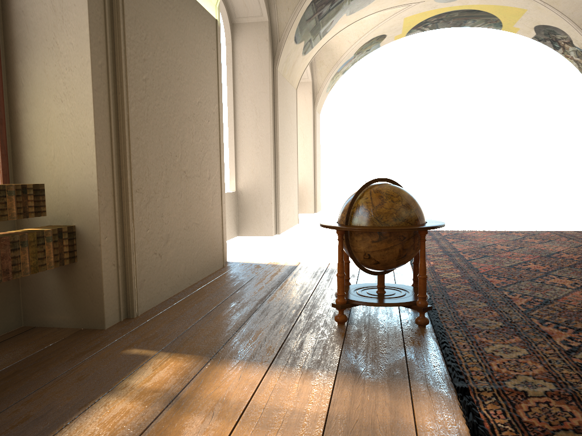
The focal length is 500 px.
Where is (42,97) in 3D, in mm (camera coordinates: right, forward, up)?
(-2380, 4824, 1253)

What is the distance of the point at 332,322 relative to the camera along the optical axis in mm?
5097

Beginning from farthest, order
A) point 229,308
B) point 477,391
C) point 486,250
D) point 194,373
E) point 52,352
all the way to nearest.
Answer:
point 486,250 > point 229,308 > point 52,352 > point 194,373 > point 477,391

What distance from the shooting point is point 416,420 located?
3003mm

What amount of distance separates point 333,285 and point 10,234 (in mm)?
3995

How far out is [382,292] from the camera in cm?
527

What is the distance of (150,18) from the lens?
18.7ft

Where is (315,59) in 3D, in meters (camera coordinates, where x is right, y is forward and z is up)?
(0.93, 19.39, 6.50)

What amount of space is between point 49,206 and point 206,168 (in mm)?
2916

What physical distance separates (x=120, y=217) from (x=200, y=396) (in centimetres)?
252

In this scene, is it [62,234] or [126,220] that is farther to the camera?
[126,220]

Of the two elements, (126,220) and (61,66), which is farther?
(126,220)

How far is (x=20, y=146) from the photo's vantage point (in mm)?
4914

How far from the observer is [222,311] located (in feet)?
18.2

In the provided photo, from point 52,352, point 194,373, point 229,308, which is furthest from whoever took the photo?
point 229,308

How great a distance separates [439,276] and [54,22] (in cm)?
563

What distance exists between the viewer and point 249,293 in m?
6.39

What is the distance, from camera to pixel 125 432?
9.56 feet

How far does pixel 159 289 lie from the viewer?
19.5 feet

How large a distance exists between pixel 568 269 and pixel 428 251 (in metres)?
2.54

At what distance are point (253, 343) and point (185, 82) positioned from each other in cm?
390

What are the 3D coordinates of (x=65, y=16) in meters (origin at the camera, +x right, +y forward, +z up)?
(-2.11, 4.70, 1.97)

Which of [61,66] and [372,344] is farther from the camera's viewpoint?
[61,66]
